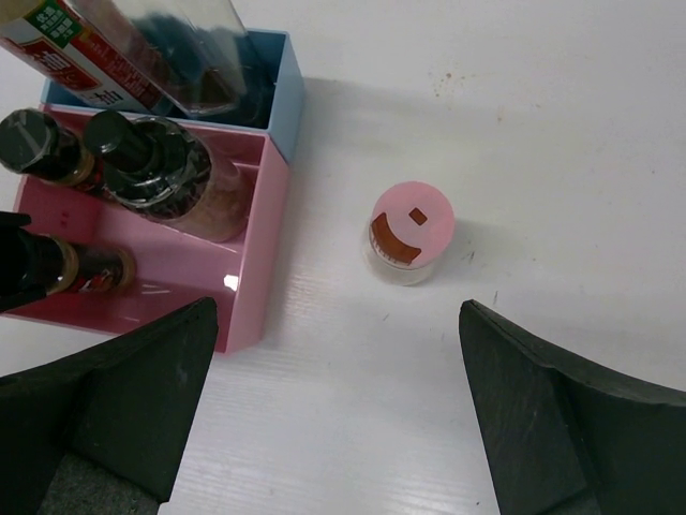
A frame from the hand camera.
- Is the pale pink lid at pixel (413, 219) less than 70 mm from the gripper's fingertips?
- No.
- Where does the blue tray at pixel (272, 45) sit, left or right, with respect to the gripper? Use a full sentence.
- To reach the blue tray at pixel (272, 45), the hand has to go left.
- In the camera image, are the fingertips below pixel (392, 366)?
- No.
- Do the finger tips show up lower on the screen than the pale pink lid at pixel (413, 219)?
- Yes.
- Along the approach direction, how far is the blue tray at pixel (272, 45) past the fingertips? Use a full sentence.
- The blue tray at pixel (272, 45) lies ahead of the gripper tips, along the gripper axis, by 22.6 cm.
